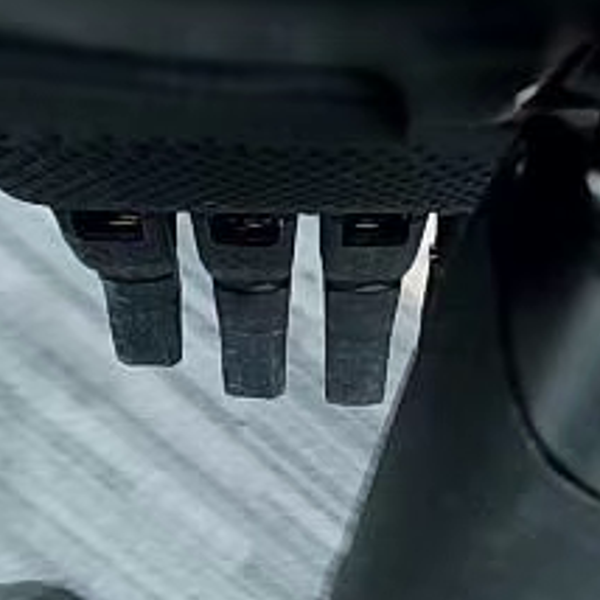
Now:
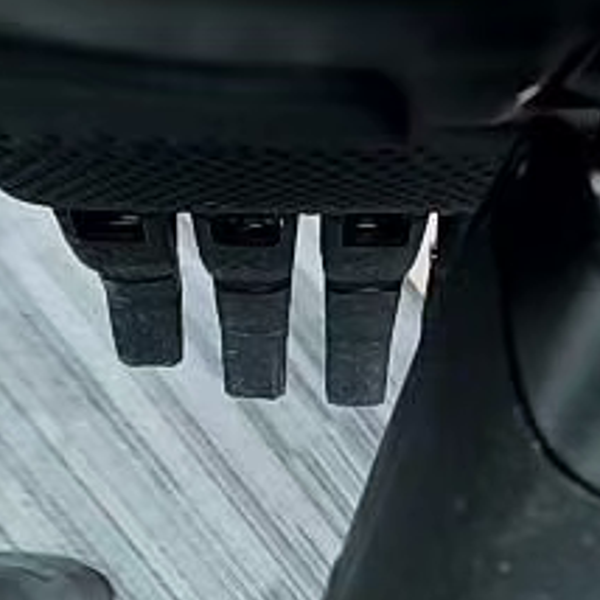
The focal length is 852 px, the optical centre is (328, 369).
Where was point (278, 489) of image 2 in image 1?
[245, 451]
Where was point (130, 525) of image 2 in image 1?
[102, 521]
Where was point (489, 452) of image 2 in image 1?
on the gripper
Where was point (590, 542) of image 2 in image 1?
on the gripper
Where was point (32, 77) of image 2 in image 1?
on the gripper
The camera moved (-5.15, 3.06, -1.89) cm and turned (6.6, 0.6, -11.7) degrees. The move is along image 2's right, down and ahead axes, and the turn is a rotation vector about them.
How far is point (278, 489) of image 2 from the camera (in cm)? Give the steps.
In image 1: (245, 451)
Lens distortion: small
With the camera's turn undone = (245, 451) rotated by (-6.6, -0.6, 11.7) degrees = (209, 531)
Parallax in x = 209 - 278 = -69 px
Pixels from centre = 209 - 328 = -119 px
Depth = (focal length · move right - pixels from centre · move ahead) / parallax = (852 · (-5.15) - (-119) · (-1.89)) / (-69) = (-4387.8 - 224.91) / (-69) = -4612.71 / (-69) = 66.9 cm
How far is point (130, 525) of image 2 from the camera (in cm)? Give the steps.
In image 1: (102, 521)
Lens distortion: small
With the camera's turn undone = (102, 521) rotated by (-6.6, -0.6, 11.7) degrees = (50, 573)
Parallax in x = 50 - 130 = -80 px
Pixels from centre = 50 - 328 = -278 px
Depth = (focal length · move right - pixels from centre · move ahead) / parallax = (852 · (-5.15) - (-278) · (-1.89)) / (-80) = (-4387.8 - 525.42) / (-80) = -4913.22 / (-80) = 61.4 cm
